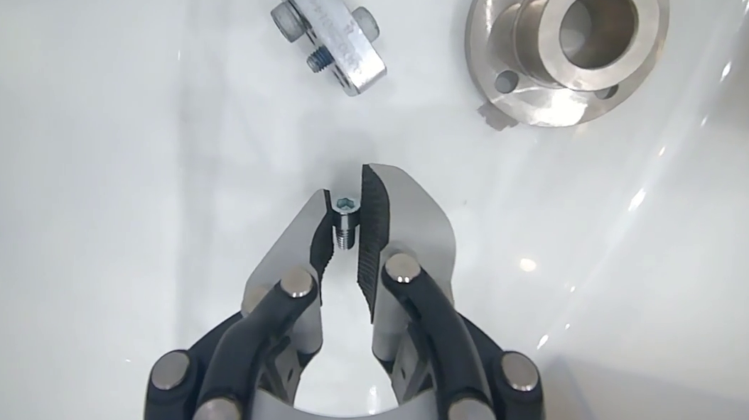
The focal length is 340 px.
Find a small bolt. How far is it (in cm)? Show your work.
Position in the image: (347, 207)
Opposite edges: (346, 197), (346, 249)
Size in the image = 249 - 197 = 52 px
True size ≈ 1.8 cm
Depth = focal length × true size / size in the image = 340 × 1.8 / 52 = 11.8 cm
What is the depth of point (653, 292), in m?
0.16
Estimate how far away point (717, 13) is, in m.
0.13
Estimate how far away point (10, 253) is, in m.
0.17
